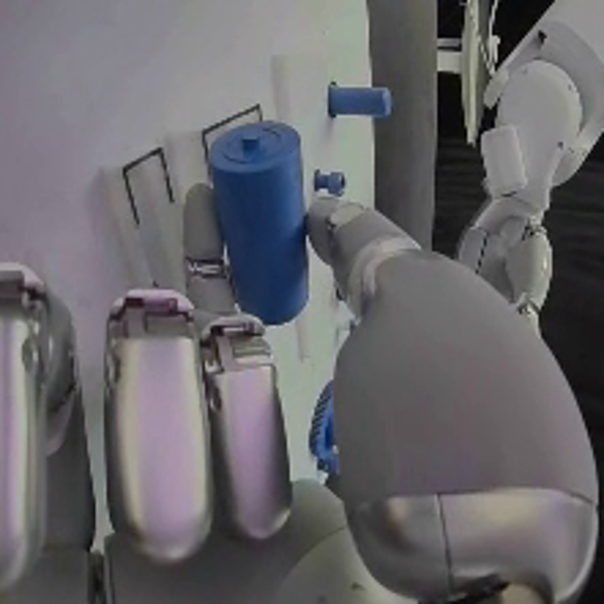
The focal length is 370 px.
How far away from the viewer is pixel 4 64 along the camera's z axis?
0.260ft

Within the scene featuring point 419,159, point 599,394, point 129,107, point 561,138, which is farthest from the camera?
point 599,394

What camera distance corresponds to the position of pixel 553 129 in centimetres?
27.5

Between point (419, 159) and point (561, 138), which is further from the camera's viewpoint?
point (419, 159)

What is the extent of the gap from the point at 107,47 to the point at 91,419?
11.3 centimetres

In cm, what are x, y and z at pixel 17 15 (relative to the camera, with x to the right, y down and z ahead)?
(-8.8, -7.0, 7.9)

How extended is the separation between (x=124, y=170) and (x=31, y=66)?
43 millimetres

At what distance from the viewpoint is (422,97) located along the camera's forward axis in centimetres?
49.8

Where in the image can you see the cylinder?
[263, 222]

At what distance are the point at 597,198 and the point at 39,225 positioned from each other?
2497 millimetres

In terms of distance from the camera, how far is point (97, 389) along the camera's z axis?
12.9 centimetres

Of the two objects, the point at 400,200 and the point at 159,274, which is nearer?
the point at 159,274

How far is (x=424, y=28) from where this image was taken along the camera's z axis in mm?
479

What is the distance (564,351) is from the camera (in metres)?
1.076

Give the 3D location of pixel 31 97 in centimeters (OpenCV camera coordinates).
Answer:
(-8.5, -5.1, 8.9)

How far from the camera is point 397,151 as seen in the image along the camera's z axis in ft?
1.369

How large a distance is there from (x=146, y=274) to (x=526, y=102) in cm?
33.8

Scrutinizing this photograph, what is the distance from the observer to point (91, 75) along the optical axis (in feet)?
0.346
